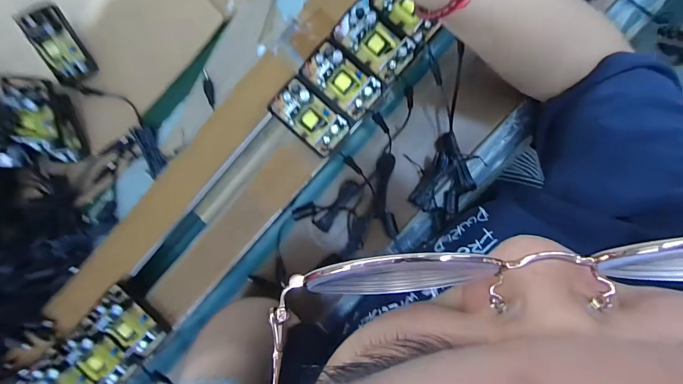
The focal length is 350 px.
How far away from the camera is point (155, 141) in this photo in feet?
1.371

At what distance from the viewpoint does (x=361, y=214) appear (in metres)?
0.411

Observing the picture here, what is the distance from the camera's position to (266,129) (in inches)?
15.53

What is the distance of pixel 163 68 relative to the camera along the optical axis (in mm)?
489

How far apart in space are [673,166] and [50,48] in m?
0.586

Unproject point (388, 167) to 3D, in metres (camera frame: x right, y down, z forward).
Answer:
(0.053, -0.028, 0.402)

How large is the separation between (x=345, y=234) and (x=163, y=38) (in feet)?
1.215

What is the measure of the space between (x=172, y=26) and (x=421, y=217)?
0.430 meters

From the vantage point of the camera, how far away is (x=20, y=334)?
39.5 cm

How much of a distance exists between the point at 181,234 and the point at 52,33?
265 mm

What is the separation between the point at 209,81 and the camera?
0.413 m

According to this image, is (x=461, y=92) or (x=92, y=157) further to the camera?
(x=461, y=92)

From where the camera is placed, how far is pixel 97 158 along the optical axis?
17.36 inches

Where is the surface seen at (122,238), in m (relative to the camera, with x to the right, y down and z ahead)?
(-0.236, 0.050, 0.378)

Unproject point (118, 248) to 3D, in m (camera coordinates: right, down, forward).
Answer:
(-0.240, 0.061, 0.379)

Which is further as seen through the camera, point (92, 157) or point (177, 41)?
point (177, 41)

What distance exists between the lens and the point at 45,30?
0.391 metres

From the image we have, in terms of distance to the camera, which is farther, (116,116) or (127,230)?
(116,116)

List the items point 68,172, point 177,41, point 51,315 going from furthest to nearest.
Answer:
point 177,41
point 68,172
point 51,315

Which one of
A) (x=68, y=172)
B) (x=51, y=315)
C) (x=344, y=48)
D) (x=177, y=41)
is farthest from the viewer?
(x=177, y=41)

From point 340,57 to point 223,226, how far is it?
0.733 ft

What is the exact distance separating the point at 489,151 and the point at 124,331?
1.426 ft

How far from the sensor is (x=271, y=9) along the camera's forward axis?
16.22 inches
